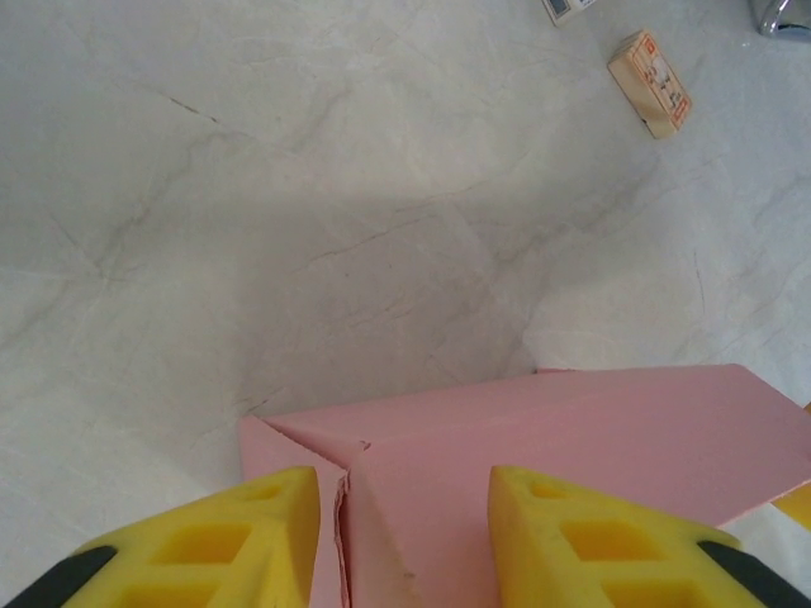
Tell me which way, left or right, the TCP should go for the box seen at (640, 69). right
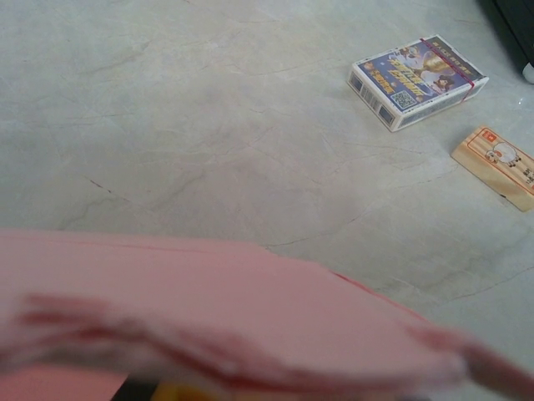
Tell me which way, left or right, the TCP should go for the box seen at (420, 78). right
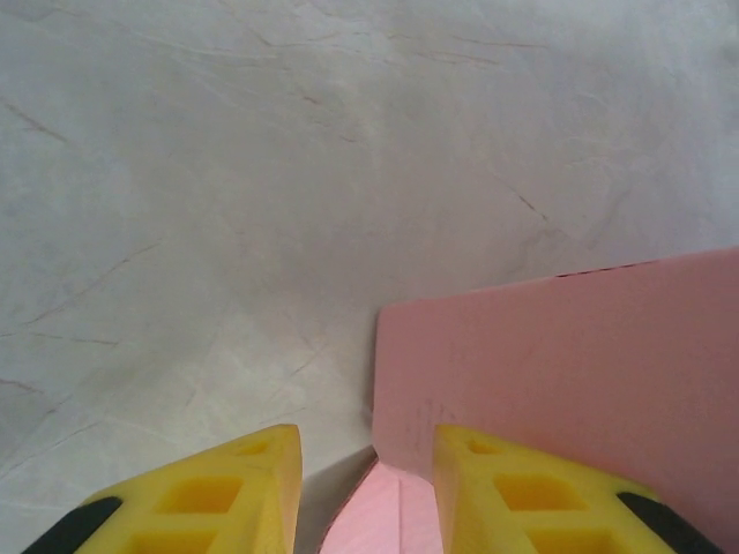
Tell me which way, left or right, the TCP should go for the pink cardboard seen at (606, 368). right
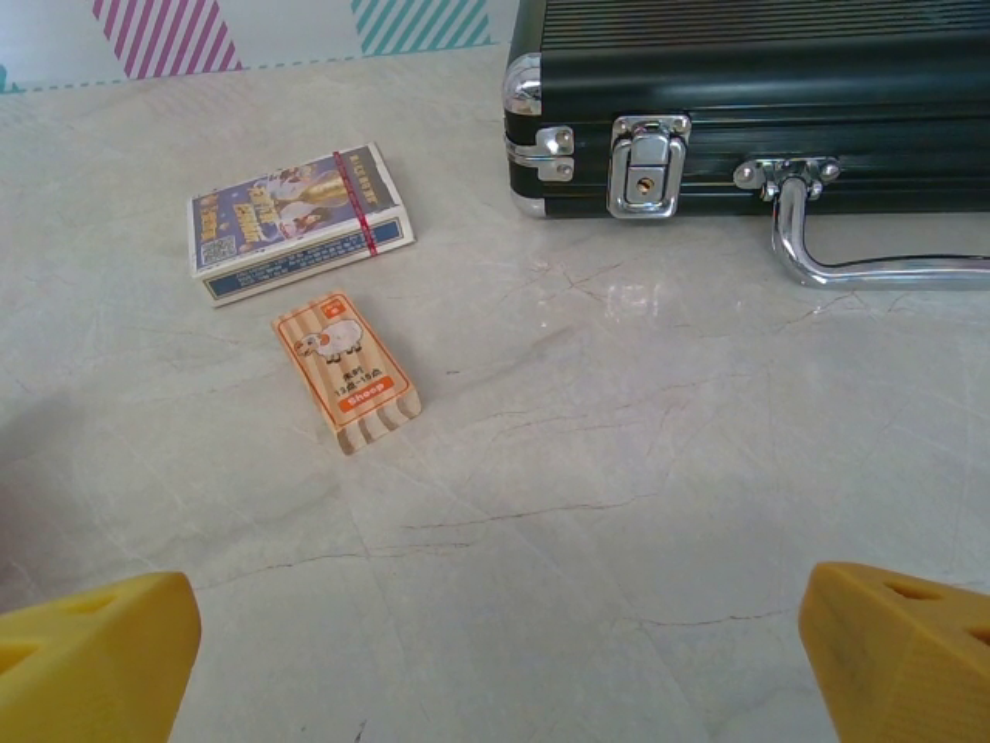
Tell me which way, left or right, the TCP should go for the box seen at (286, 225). left
